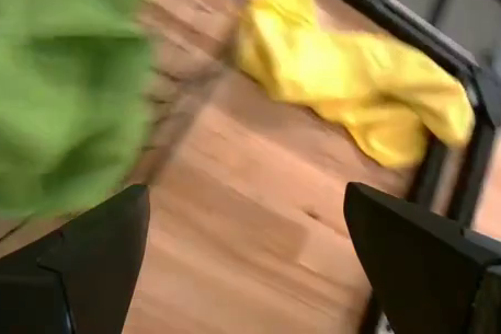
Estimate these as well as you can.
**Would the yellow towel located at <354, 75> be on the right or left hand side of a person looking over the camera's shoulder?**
right

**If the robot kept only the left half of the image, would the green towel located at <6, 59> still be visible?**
yes

